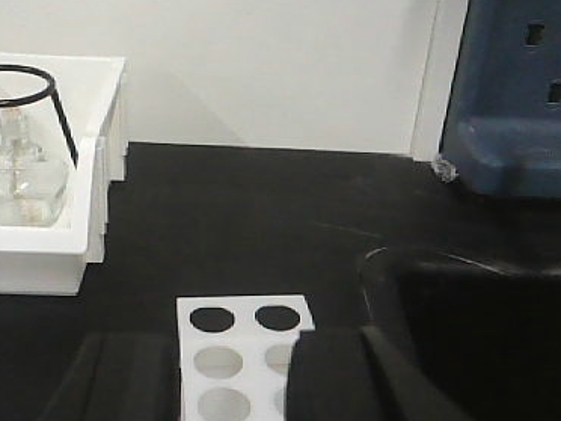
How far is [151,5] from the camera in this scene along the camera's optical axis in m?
0.706

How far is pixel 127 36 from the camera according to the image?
2.365 ft

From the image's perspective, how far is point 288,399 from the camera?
0.354 feet

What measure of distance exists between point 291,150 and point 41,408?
0.411 meters

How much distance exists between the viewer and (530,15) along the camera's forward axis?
69.8 centimetres

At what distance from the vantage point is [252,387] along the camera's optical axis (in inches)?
13.50

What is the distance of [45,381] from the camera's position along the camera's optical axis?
0.466m

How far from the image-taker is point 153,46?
726mm

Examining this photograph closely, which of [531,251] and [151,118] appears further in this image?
[151,118]

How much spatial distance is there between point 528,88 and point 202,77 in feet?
1.029

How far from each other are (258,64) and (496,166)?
0.804 ft

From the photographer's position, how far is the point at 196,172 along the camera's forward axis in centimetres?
72.4

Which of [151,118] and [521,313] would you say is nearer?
[521,313]

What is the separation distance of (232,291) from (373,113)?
293mm

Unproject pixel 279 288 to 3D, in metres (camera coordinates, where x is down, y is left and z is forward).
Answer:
(0.060, 0.000, 0.571)

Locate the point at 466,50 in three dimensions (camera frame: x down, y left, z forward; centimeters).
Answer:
(-15.1, -17.5, 71.9)

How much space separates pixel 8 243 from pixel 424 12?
446 mm

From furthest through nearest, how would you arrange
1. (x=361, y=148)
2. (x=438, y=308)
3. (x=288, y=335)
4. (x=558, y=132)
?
(x=361, y=148) > (x=558, y=132) > (x=438, y=308) > (x=288, y=335)

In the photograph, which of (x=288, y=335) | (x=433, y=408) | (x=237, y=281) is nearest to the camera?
(x=433, y=408)

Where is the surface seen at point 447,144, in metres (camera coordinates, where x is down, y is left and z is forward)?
(-0.066, -0.164, 0.754)

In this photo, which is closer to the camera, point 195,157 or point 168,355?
point 168,355

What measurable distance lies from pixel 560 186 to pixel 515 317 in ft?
0.441

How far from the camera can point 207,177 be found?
0.717 m
